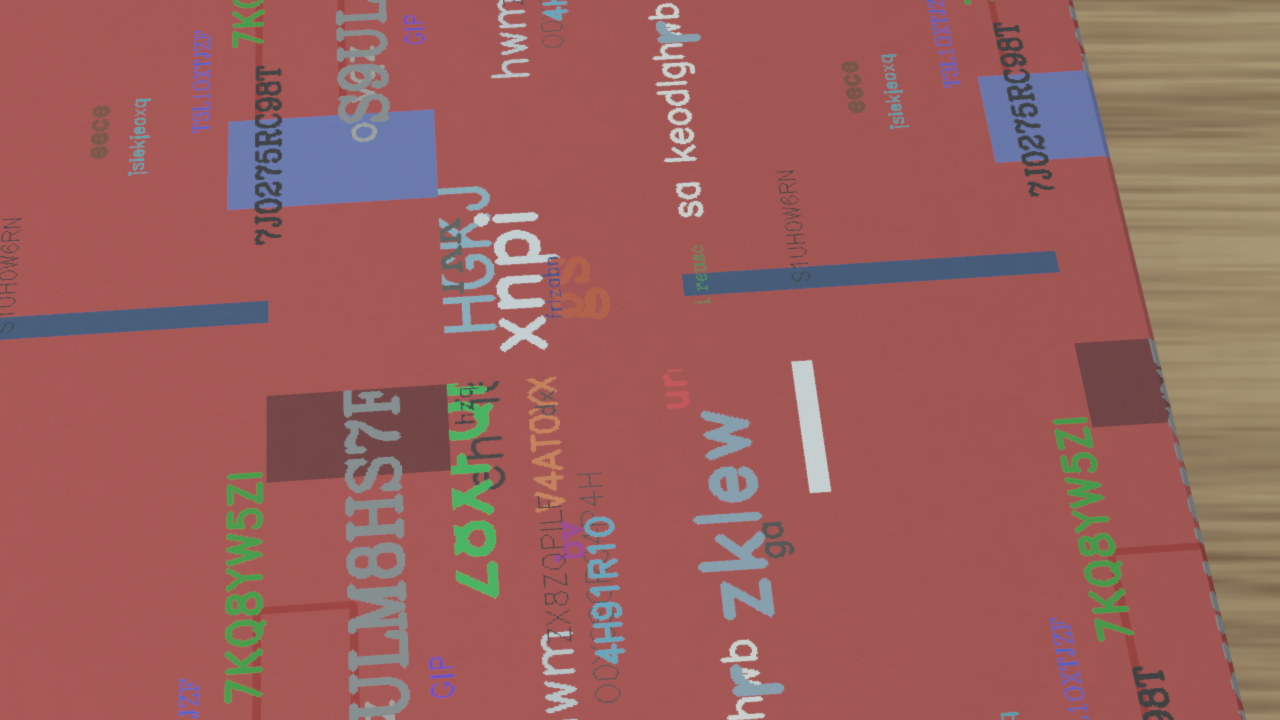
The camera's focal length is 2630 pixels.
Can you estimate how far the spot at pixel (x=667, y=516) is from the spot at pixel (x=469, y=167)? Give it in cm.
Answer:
6.0 centimeters
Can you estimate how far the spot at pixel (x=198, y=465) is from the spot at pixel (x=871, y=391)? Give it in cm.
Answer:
8.3 centimeters
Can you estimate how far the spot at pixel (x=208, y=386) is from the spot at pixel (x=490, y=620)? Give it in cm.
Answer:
4.9 centimeters
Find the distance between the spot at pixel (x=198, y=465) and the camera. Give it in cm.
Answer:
32.0 centimeters
